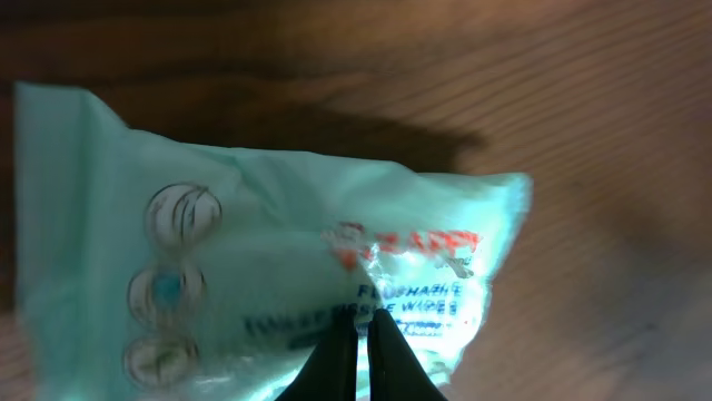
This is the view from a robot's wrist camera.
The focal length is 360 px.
Depth check: which is nearer the camera, point column 68, row 105 or point column 590, row 40?
Answer: point column 68, row 105
please estimate depth for point column 562, row 328
Answer in cm.
Answer: 16.9
Judging by depth only, is point column 355, row 156 nearer to the viewer than point column 645, row 162?
Answer: Yes.
What distance is point column 378, row 62 from the camera at in cm?
Answer: 11.3
How far are point column 378, row 62 and point column 496, row 378 from each other in cm?
Answer: 14.0
Between point column 562, row 328 and point column 590, row 40, what's the distance in cm?
Answer: 12.7
I need to know: is point column 496, row 378 over 10 cm from the camera?
Answer: Yes.
